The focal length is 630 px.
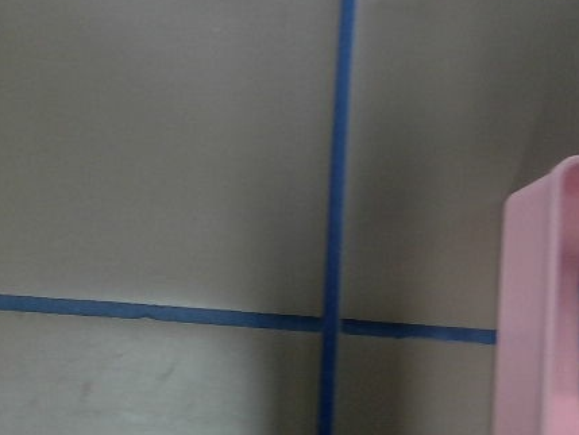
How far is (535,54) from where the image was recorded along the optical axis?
16.69 inches

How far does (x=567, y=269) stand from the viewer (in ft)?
1.36

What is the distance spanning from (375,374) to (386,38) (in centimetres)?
22.7

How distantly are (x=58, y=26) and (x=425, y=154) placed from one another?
10.17 inches

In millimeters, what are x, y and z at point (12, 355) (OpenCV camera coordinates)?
(-182, 91, 418)

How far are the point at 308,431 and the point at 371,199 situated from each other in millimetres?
162

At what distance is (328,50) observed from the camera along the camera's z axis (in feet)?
1.40

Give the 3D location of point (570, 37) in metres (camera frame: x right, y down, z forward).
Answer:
(0.192, -0.123, 0.424)

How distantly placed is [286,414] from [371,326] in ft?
0.27

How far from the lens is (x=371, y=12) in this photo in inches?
16.78

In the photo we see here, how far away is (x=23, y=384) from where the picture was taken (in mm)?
417

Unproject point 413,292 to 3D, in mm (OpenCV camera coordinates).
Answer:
(84, 51, 418)

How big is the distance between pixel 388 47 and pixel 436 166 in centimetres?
8.7

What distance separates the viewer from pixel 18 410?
1.365ft

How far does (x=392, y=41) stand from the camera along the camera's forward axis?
0.42m

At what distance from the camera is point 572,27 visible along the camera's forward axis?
1.392 feet

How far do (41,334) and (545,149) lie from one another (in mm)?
360

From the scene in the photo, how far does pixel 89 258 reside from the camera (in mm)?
420
